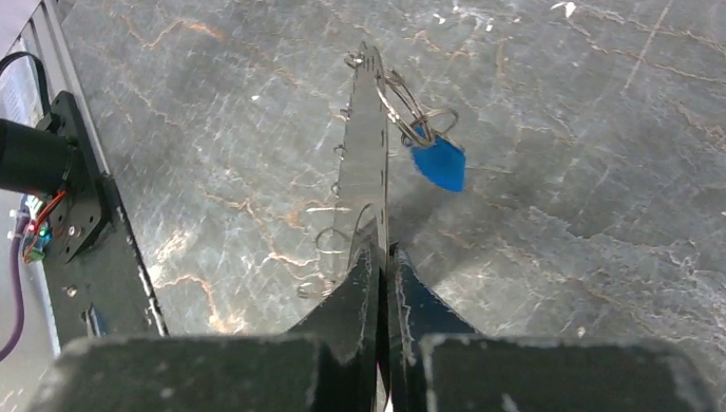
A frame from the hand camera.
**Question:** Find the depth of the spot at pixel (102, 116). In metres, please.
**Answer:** 0.467 meters

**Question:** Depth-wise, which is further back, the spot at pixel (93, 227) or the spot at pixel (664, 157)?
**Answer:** the spot at pixel (93, 227)

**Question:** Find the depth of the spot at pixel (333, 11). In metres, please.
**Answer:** 0.316 meters

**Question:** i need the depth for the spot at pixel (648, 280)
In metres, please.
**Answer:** 0.181 meters

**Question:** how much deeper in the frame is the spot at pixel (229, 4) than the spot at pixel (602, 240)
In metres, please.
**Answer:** 0.195 meters

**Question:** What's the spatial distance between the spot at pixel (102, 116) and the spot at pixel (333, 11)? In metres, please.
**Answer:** 0.286 meters

